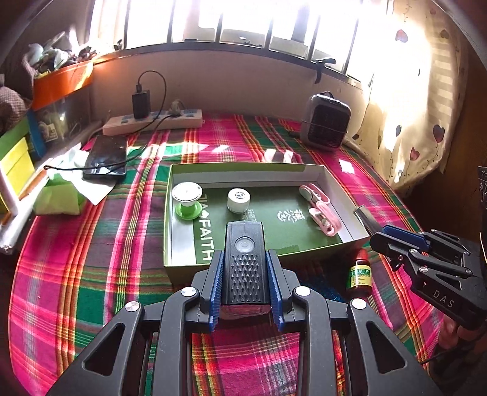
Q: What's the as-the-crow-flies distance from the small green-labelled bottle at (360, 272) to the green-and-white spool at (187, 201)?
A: It's about 20.3 centimetres.
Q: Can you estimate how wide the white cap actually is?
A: Just about 2.7 centimetres.
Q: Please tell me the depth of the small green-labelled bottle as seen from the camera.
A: The small green-labelled bottle sits about 16.5 centimetres away.
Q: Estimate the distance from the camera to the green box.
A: 14.0 centimetres, roughly.
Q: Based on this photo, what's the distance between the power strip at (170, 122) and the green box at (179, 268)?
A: Straight line: 36.5 centimetres.
